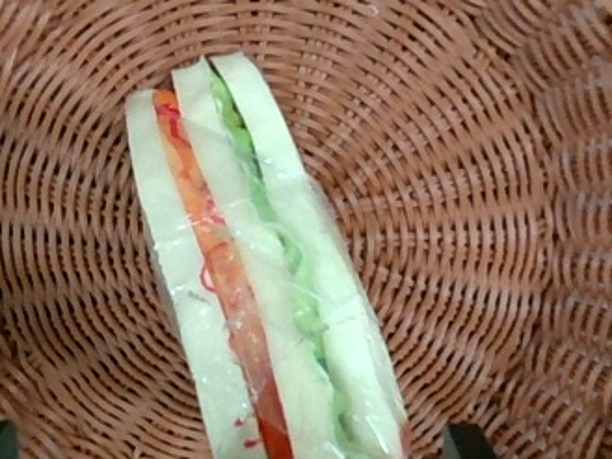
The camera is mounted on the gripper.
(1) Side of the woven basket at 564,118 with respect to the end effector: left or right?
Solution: right
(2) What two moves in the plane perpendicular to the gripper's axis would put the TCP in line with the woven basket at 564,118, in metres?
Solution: 0.109 m to the right and 0.066 m up
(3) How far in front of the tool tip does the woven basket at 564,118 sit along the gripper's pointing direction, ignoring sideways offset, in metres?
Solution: about 0.100 m
